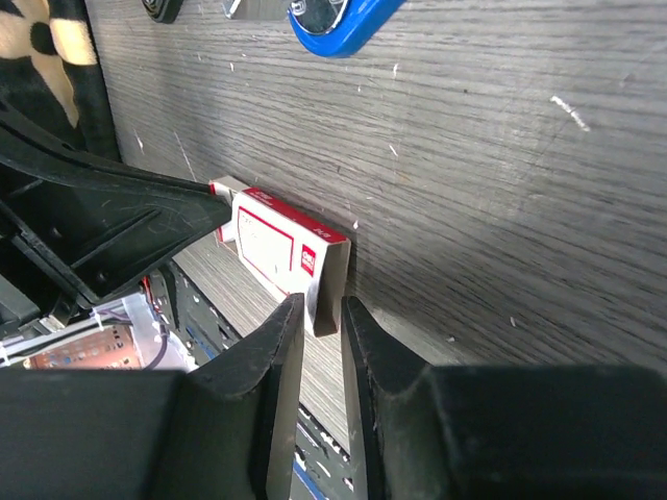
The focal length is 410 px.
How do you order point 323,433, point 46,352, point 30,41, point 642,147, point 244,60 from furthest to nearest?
point 46,352
point 30,41
point 323,433
point 244,60
point 642,147

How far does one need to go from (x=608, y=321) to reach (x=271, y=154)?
0.135 meters

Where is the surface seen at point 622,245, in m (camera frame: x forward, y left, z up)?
(0.079, -0.058, 0.002)

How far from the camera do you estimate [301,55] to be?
0.455 ft

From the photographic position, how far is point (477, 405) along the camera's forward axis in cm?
3.2

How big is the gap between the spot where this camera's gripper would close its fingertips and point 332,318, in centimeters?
1.0

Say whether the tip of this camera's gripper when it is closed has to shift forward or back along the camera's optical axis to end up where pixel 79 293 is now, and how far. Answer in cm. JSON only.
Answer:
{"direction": "forward", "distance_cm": 4.7}

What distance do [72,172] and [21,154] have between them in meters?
0.019

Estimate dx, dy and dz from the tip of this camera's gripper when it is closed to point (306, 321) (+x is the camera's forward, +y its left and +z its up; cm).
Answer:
(0.7, 0.6, -0.8)

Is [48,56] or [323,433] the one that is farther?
[48,56]

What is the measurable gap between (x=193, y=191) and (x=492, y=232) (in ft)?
0.500

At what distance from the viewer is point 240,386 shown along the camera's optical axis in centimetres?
6.7

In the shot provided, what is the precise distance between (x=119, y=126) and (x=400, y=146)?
35.1cm

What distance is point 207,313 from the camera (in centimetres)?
33.4

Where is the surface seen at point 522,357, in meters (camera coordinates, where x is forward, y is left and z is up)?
(0.105, -0.050, -0.027)

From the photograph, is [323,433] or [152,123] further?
[152,123]

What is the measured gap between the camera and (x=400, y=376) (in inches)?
2.98

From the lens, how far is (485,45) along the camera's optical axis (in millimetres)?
88

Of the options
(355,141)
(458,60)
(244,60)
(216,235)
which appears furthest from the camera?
(216,235)

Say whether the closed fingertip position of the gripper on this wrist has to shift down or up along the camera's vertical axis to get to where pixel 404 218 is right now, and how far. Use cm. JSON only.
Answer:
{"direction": "up", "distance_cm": 2.9}

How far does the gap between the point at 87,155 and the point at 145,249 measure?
0.171ft

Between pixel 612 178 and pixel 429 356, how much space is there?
77mm

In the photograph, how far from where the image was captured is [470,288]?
0.368ft

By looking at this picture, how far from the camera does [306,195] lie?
163 millimetres

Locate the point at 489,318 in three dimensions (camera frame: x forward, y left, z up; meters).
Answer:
(0.110, -0.043, -0.017)

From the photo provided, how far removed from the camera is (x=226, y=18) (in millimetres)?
170

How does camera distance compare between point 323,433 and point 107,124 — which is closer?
point 323,433
